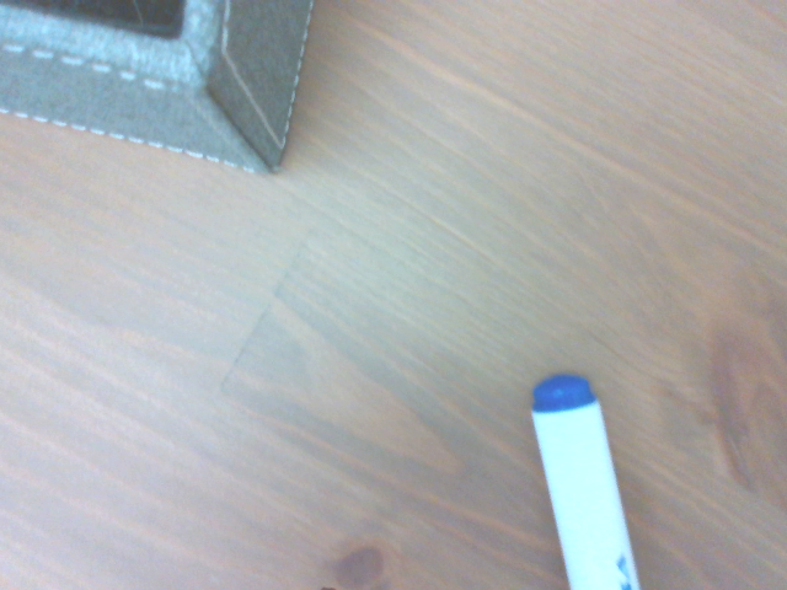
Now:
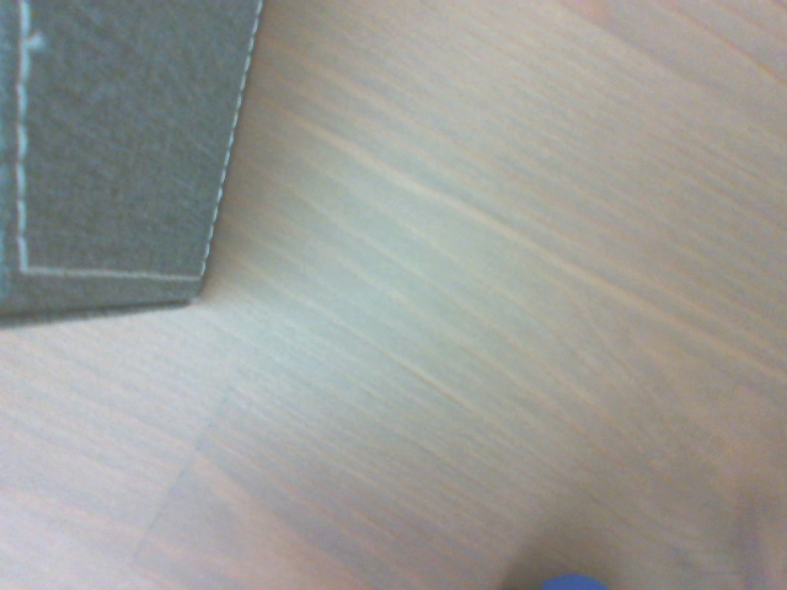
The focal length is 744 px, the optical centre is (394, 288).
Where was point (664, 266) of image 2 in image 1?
[651, 144]
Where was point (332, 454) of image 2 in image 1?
[384, 299]
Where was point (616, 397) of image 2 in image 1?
[614, 252]
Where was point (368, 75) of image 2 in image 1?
out of view
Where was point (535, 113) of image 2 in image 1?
[547, 20]
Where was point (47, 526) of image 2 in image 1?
[148, 360]
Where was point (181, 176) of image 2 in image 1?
[282, 46]
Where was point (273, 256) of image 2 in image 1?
[335, 136]
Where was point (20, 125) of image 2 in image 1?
out of view
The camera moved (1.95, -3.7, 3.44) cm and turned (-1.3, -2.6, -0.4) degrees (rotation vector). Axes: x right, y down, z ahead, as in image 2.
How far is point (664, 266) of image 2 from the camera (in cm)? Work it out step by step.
Match in image 1: (651, 144)
Lens distortion: small
With the camera's turn undone = (651, 144) rotated by (1.3, 2.6, 0.4) degrees = (692, 126)
Disparity in y = 126 − 266 = -140 px
Pixels from centre = 126 − 288 = -162 px
Depth = (focal length × move down − pixels from centre × move ahead) ÷ disparity = (744 × (-3.7) − (-162) × 3.44) ÷ (-140) = (-2752.8 − (-557.28)) ÷ (-140) = -2195.52 ÷ (-140) = 15.7 cm
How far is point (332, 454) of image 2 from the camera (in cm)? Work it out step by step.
Match in image 1: (384, 299)
Lens distortion: small
With the camera's turn undone = (384, 299) rotated by (1.3, 2.6, 0.4) degrees = (418, 282)
Disparity in y = 282 − 454 = -172 px
Pixels from centre = 282 − 288 = -6 px
Depth = (focal length × move down − pixels from centre × move ahead) ÷ disparity = (744 × (-3.7) − (-6) × 3.44) ÷ (-172) = (-2752.8 − (-20.64)) ÷ (-172) = -2732.16 ÷ (-172) = 15.9 cm
